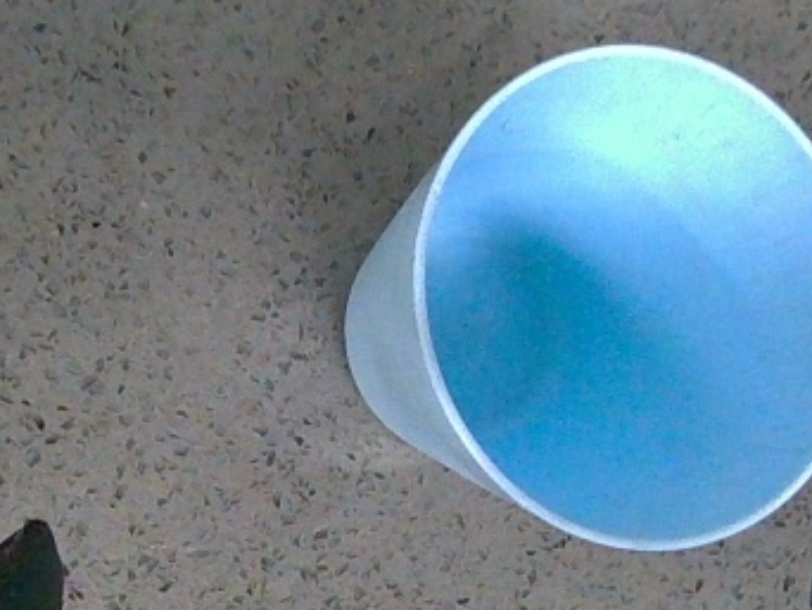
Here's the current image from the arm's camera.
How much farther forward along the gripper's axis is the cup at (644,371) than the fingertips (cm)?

8.6cm

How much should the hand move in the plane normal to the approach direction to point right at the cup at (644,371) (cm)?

Right 5.1cm, down 2.7cm

